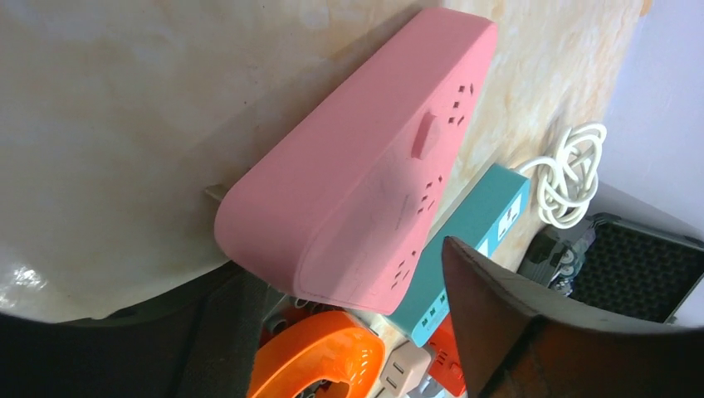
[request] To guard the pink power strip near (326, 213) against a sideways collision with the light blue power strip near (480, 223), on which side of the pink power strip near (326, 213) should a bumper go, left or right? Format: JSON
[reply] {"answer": "right"}
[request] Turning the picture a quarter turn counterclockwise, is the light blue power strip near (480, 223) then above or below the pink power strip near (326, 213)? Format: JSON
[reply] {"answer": "above"}
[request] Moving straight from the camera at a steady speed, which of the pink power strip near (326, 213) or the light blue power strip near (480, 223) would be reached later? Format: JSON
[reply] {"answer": "the light blue power strip"}
